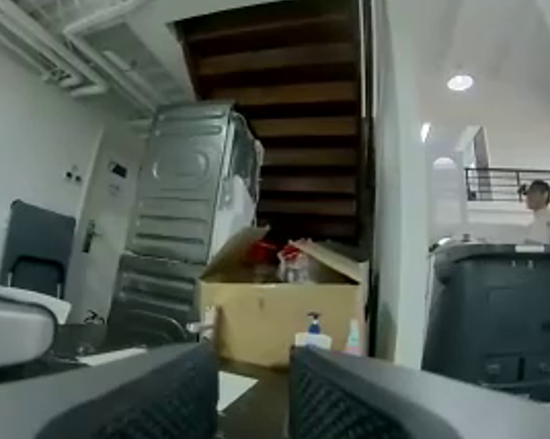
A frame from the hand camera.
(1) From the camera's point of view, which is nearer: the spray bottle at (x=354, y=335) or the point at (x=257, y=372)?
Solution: The spray bottle at (x=354, y=335)
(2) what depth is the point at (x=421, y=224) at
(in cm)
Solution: About 110.6 centimetres
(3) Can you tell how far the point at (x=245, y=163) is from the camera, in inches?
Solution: About 65.3 inches
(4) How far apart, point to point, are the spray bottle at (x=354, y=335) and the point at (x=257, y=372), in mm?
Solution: About 356 millimetres
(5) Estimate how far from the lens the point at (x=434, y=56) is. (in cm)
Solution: About 457.5 centimetres
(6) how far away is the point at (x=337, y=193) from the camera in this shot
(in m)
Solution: About 2.649 metres
